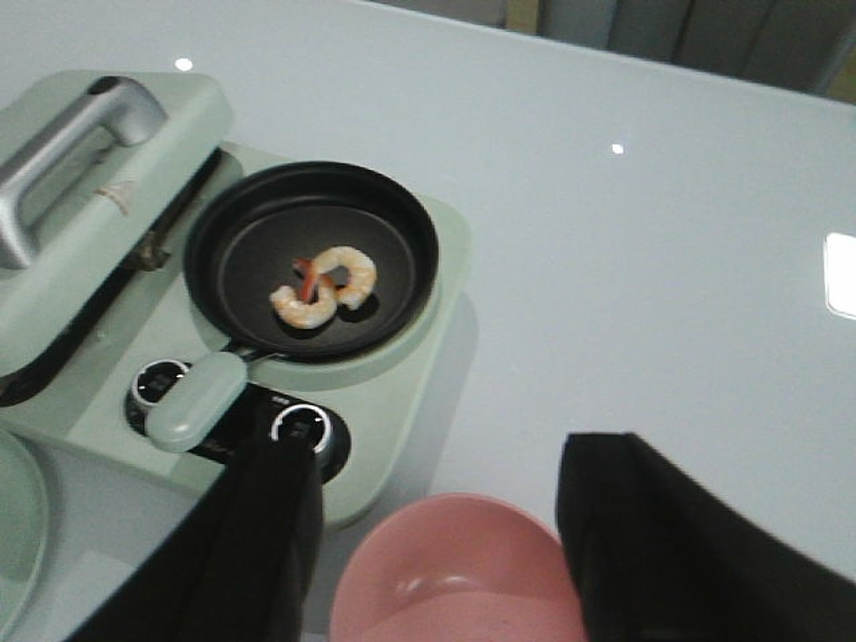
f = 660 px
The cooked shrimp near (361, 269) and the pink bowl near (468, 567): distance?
They're about 191 millimetres apart.
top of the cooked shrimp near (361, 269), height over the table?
It reaches 80 millimetres.
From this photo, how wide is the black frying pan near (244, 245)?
Around 161 millimetres across.
